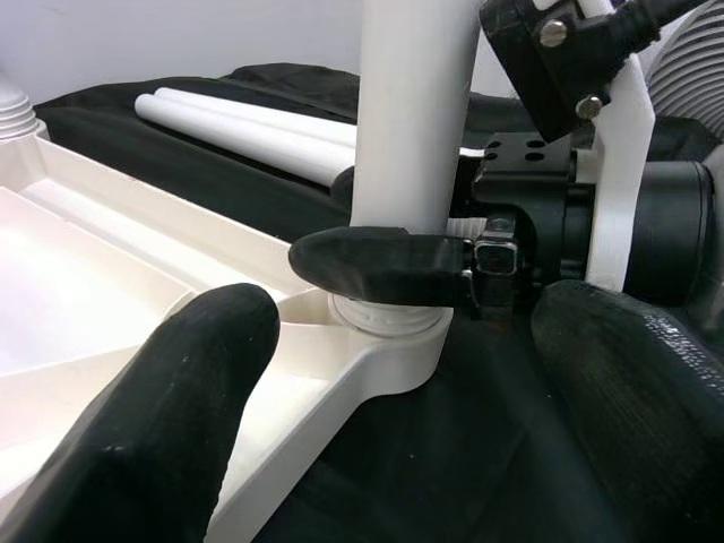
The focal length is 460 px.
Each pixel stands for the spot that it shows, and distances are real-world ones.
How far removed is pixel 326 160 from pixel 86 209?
172 mm

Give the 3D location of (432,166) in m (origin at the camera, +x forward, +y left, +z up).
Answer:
(0.158, -0.022, 0.035)

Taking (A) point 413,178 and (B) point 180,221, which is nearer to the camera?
(A) point 413,178

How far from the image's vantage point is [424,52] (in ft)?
0.461

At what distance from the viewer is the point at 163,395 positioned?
0.199 feet

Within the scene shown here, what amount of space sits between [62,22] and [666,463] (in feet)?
1.841

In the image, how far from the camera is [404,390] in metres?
0.202

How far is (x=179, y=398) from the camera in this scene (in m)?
0.062

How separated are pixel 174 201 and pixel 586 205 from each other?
0.752 ft

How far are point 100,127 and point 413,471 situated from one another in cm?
41.9

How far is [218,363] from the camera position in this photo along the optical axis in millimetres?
71

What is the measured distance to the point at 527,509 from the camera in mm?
163

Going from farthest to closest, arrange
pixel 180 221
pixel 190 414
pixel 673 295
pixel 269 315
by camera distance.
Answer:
pixel 180 221, pixel 673 295, pixel 269 315, pixel 190 414

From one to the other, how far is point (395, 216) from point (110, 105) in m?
0.441

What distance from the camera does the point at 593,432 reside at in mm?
76

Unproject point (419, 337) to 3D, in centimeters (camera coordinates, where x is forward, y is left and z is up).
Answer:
(18.8, -2.1, -2.8)

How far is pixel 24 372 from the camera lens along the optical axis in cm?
16.1

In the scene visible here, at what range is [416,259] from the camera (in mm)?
147

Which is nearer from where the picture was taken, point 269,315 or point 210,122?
point 269,315

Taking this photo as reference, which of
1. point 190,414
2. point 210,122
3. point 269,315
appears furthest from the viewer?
point 210,122

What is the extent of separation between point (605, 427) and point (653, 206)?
0.291 feet

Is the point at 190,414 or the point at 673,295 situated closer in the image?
the point at 190,414

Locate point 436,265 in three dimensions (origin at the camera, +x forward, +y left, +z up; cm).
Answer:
(14.5, -2.1, 0.1)
